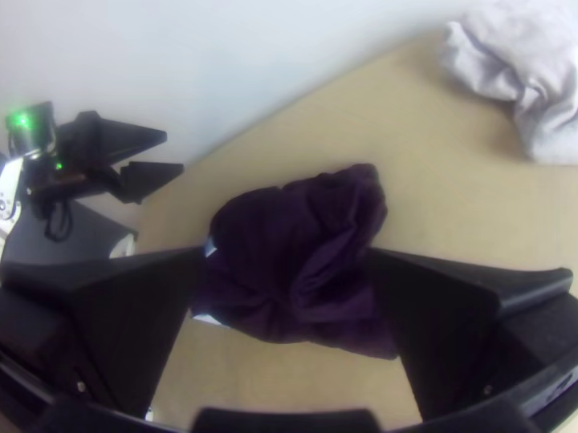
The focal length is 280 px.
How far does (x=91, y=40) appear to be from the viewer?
46.8cm

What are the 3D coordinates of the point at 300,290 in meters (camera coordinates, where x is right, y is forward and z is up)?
(0.011, 0.248, -0.069)

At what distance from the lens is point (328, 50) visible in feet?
1.72

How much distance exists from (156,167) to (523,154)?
16.40 inches

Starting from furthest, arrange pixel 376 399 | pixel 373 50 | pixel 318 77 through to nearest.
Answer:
pixel 318 77 → pixel 373 50 → pixel 376 399

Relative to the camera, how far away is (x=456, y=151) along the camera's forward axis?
0.893 feet

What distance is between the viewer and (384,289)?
98 millimetres

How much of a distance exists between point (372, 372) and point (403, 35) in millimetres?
614

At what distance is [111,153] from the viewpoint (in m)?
0.24

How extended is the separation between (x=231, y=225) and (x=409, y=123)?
27.3 cm

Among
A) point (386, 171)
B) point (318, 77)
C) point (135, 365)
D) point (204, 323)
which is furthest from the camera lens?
point (318, 77)

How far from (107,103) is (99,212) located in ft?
3.78

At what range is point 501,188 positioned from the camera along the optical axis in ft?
0.73

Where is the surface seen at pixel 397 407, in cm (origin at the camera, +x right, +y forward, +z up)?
(10.6, 20.9, -19.4)

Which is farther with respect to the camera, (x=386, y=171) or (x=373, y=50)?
(x=373, y=50)

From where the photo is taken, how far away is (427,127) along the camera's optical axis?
12.22 inches

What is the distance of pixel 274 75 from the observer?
59.5cm

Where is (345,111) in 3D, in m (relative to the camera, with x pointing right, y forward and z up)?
(0.094, 0.425, 0.171)

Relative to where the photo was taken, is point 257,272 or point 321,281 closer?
point 321,281

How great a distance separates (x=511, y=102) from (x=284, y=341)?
0.39 m

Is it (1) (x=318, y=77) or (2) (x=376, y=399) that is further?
(1) (x=318, y=77)

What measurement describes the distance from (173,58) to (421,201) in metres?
0.62

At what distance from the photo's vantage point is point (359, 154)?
1.216ft
